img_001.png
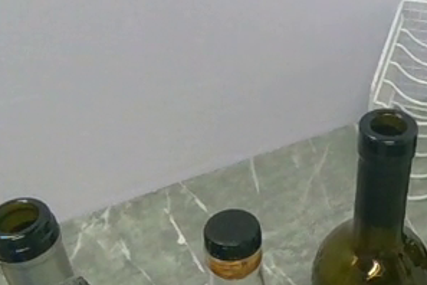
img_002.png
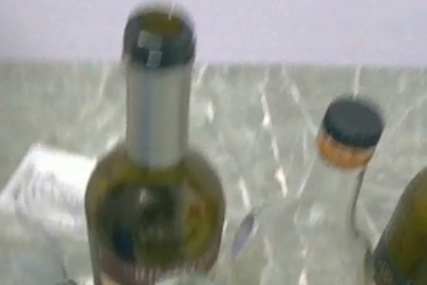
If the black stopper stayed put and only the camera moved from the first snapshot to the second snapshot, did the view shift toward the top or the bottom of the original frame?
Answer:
the bottom
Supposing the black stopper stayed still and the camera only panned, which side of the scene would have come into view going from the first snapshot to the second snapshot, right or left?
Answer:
right
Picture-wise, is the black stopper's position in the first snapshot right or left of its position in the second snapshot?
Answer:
right
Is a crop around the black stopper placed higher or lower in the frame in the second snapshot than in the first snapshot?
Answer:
higher
